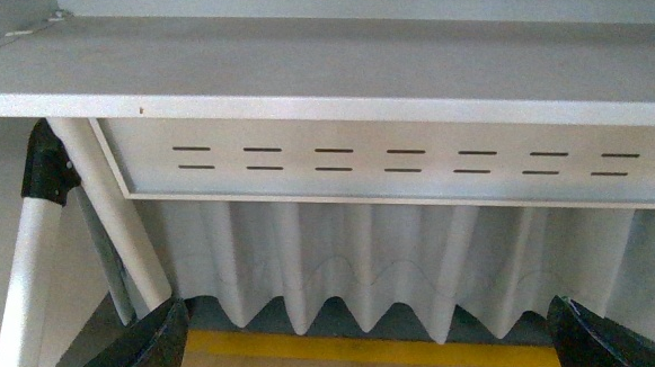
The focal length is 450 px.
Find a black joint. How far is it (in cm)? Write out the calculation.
Pixel: (52, 177)
Edges: (26, 158), (73, 165)
Size in the image = √((73 − 26)² + (165 − 158)²) = 48 px
True size ≈ 5.1 cm
Depth = focal length × true size / size in the image = 450 × 5.1 / 48 = 47.8 cm
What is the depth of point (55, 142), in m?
0.490
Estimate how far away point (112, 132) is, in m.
0.546
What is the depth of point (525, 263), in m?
0.772
